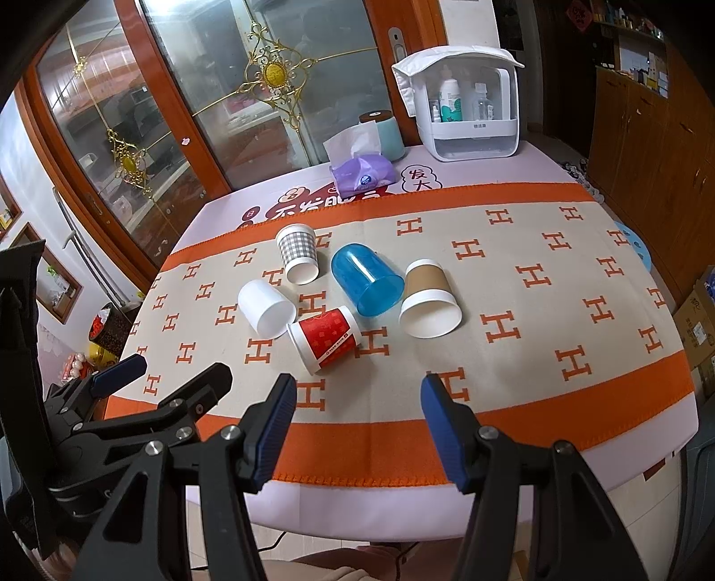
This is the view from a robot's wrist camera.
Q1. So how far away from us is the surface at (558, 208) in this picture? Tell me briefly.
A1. Approximately 41.9 cm.

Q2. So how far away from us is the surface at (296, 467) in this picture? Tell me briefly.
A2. Approximately 27.8 cm.

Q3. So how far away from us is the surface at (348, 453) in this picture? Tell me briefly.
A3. Approximately 27.8 cm.

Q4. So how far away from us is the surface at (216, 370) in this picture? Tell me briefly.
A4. Approximately 13.4 cm.

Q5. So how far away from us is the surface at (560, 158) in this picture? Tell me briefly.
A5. Approximately 175.9 cm.

